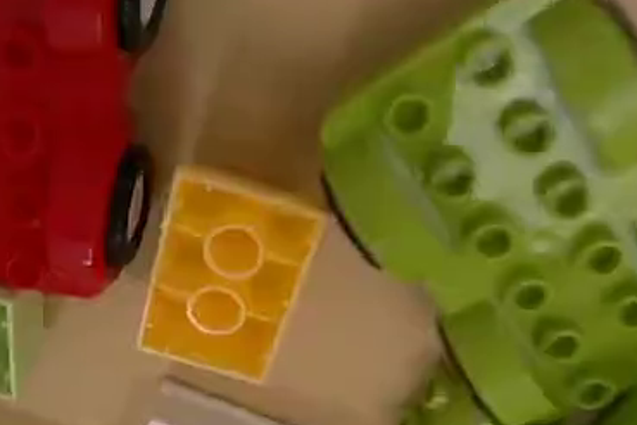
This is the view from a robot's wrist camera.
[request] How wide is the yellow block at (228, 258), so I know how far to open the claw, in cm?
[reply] 3.1
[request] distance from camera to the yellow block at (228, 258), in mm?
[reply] 145
